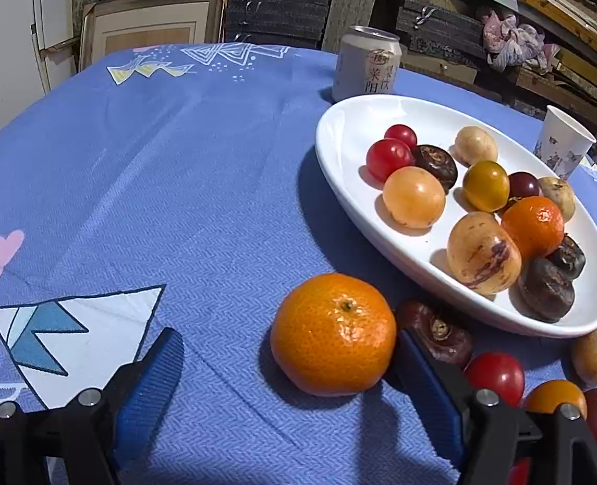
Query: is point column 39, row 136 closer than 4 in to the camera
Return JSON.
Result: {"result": false}
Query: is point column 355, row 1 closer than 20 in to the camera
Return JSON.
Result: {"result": false}
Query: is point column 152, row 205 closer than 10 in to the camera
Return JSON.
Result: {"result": true}
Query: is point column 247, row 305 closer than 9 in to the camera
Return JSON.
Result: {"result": true}
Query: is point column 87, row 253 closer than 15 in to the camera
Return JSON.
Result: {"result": true}
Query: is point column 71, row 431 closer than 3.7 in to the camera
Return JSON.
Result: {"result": true}
